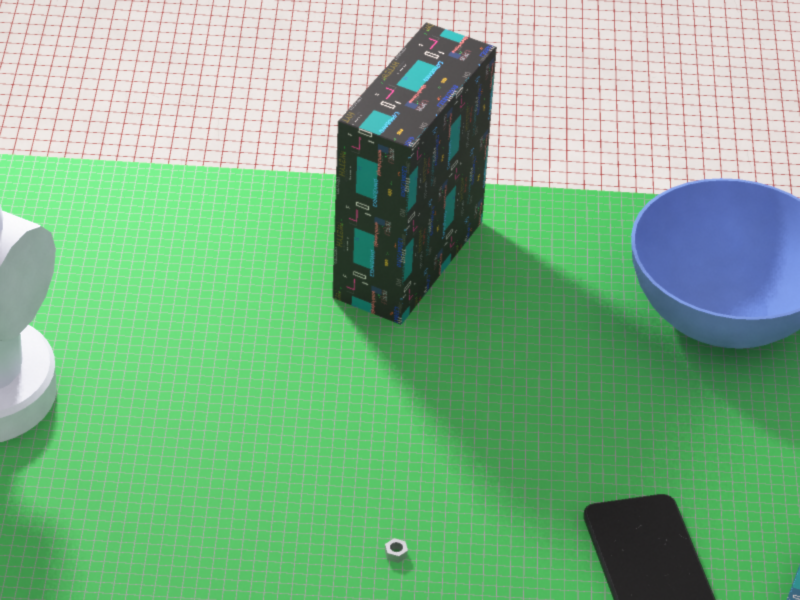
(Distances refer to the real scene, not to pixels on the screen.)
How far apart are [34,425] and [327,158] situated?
4.740ft

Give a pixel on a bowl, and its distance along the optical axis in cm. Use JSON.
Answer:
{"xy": [722, 260], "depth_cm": 221.9}

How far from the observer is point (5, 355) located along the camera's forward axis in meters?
2.015

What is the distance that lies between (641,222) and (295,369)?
0.323m

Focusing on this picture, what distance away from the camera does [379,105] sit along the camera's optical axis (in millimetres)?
2062

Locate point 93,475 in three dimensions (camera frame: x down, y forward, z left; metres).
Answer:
(0.140, 2.017, 0.244)

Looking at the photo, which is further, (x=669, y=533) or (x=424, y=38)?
(x=424, y=38)

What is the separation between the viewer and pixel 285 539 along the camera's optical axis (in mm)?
1976

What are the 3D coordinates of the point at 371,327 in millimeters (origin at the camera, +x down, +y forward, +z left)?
(23, 2155, 24)

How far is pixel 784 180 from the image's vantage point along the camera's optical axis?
3.454 metres

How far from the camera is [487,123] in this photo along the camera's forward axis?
2176 millimetres

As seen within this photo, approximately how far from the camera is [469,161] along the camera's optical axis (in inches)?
85.35

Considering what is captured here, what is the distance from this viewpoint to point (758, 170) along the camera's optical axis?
3467mm

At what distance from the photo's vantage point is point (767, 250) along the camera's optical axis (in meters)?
2.212

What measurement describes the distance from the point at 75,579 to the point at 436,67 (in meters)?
0.520

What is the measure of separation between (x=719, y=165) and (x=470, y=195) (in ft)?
4.353

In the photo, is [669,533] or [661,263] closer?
[669,533]

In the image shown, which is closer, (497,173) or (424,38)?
(424,38)

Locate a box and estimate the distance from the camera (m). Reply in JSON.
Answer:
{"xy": [412, 171], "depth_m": 2.047}
